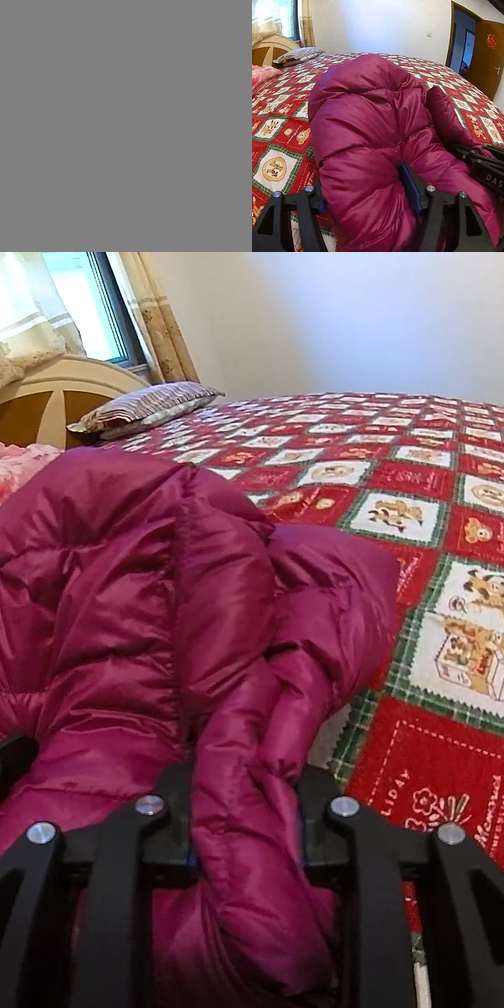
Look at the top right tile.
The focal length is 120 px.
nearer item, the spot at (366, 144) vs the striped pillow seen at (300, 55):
spot at (366, 144)
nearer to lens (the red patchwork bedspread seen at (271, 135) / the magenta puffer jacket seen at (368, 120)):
magenta puffer jacket
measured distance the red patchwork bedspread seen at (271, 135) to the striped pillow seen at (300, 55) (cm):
119.4
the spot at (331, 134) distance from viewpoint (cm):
9.0
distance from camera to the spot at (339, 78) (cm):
11.6
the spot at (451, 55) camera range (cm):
301.0
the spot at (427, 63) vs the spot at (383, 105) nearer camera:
spot at (383, 105)
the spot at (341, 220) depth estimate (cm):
5.9
